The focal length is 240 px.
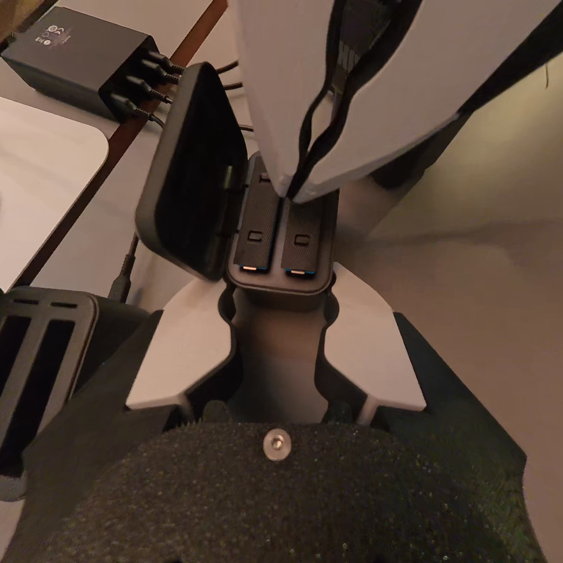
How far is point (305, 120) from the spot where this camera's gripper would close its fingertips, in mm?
85

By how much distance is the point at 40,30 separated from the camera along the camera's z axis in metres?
0.19

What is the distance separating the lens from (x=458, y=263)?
152 millimetres

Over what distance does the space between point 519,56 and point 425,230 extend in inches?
4.80

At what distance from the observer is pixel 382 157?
0.07 metres

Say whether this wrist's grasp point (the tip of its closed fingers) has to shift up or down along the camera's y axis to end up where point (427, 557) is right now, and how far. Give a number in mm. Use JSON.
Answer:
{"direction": "down", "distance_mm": 52}

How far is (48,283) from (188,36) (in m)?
0.25

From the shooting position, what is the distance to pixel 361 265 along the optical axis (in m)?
0.15

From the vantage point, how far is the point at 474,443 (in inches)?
2.12

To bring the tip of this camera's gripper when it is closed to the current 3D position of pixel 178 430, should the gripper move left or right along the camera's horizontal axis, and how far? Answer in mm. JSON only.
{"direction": "left", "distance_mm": 21}

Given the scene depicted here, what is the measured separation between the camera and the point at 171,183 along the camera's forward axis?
74 millimetres

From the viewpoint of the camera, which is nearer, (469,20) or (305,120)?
(469,20)

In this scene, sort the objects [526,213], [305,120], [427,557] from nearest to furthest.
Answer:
[427,557], [305,120], [526,213]

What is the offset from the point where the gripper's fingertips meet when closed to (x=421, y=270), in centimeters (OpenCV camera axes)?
(9.1, 0.2, 0.8)

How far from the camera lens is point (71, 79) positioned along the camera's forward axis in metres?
0.18

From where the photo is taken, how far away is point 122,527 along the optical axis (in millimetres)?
38

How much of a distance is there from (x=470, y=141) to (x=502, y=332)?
141 millimetres

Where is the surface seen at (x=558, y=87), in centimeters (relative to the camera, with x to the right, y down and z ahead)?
(22.2, -15.6, 18.9)

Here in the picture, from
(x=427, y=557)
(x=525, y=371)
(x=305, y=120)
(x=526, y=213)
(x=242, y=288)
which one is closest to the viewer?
(x=427, y=557)

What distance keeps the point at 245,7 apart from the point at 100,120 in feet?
0.73

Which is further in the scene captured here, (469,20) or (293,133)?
(293,133)

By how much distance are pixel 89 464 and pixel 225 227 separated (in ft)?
0.30

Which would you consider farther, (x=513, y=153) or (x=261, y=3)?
(x=513, y=153)

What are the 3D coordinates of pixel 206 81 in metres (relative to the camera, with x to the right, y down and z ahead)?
(-0.027, -0.073, 0.086)

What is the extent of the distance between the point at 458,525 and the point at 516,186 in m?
0.21

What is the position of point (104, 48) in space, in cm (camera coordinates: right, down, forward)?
(-13.7, -18.1, 18.4)

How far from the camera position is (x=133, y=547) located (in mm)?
37
